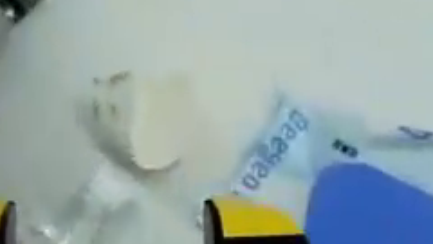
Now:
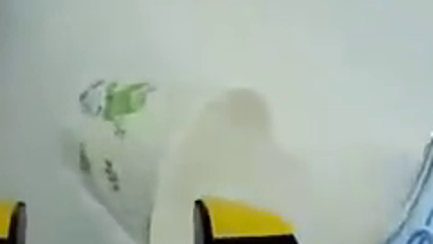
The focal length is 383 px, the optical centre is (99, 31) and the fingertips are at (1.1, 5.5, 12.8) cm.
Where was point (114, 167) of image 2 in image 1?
[115, 106]
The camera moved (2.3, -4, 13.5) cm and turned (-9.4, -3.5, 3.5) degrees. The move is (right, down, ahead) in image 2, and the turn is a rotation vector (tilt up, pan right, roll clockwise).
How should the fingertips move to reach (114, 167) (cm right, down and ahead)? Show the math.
In image 1: (115, 106)
Lens distortion: small
Without the rotation = (115, 106) rotated by (9.4, 3.5, -3.5) degrees = (141, 41)
Disparity in y = 41 - 167 = -126 px
Pixels from centre = 41 - 31 = 10 px
Depth = (focal length * move down - pixels from centre * move ahead) / disparity = (383 * (-4) - 10 * 13.5) / (-126) = (-1532 - 135) / (-126) = -1667 / (-126) = 13.2 cm
Right of the camera: about 0.5 cm
Down from the camera: about 4.9 cm
Offset = (right, down, depth) - fingertips = (0.5, 4.9, 13.2) - (1.1, 5.5, 12.8) = (-0.6, -0.6, 0.4) cm
If I closed now, would that point be between the fingertips? yes
